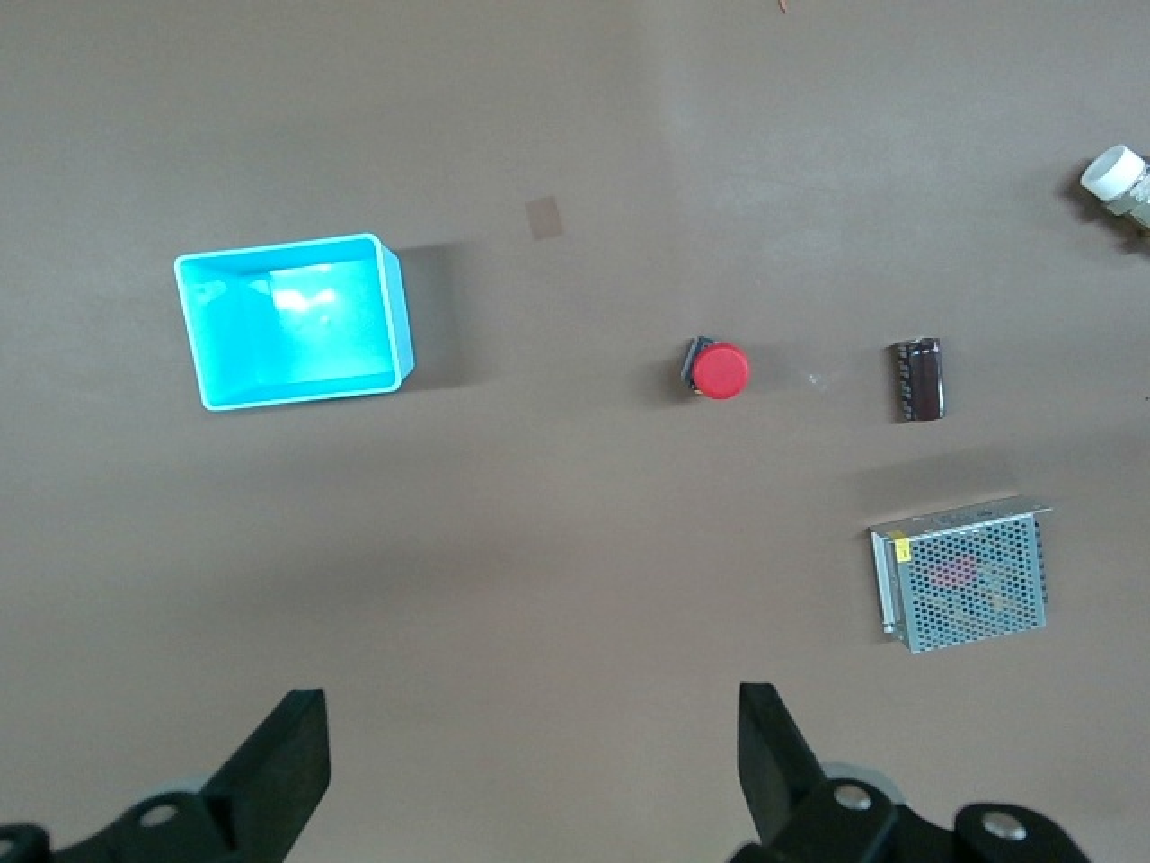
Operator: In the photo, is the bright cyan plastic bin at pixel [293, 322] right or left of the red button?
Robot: left
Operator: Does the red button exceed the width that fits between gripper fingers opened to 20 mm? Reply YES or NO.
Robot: YES
